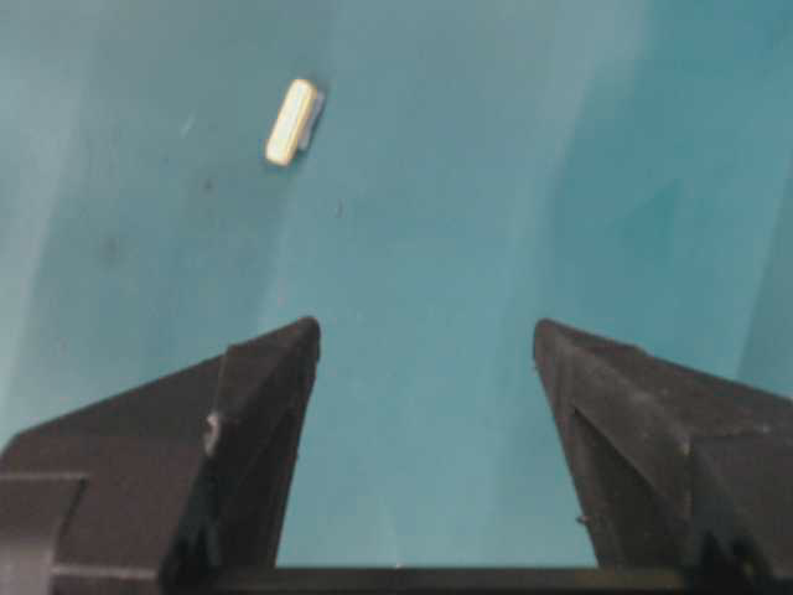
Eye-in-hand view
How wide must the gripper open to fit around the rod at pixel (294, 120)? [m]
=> 0.012 m
